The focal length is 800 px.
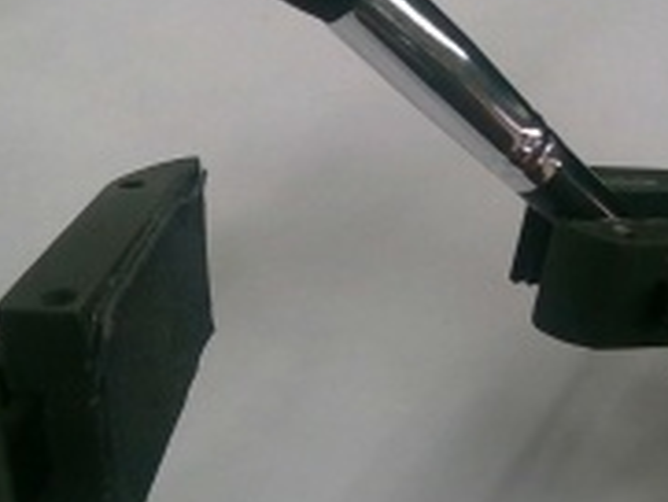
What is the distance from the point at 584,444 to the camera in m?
0.227

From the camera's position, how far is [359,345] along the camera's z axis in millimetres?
211

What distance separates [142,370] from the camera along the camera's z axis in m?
0.084

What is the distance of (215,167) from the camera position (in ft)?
0.717

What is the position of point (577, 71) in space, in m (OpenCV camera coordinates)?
(0.098, -0.072, 0.313)

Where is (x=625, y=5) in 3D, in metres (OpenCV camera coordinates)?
(0.133, -0.112, 0.353)

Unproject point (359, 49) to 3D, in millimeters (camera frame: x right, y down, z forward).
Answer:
(4, -31, 121)

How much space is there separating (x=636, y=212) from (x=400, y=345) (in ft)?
0.269

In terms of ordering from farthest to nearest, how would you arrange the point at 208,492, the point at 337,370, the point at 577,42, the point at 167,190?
the point at 577,42, the point at 337,370, the point at 208,492, the point at 167,190

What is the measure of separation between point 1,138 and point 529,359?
0.153 metres

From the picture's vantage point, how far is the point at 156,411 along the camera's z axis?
0.295 feet

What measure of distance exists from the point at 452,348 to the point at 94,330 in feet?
0.526

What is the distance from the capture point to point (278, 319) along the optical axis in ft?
0.670

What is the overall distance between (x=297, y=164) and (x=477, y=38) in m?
0.106

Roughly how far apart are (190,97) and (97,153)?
0.111 feet

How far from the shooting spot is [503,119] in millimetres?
129

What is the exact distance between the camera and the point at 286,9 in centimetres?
26.0

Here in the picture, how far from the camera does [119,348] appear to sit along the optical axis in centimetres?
7.8

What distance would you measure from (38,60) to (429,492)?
0.149 m

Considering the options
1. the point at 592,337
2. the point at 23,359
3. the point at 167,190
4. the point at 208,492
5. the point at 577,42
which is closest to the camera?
the point at 23,359

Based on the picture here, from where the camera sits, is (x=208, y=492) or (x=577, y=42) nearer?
(x=208, y=492)

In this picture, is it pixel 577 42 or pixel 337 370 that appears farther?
pixel 577 42

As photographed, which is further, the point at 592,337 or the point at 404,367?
the point at 404,367
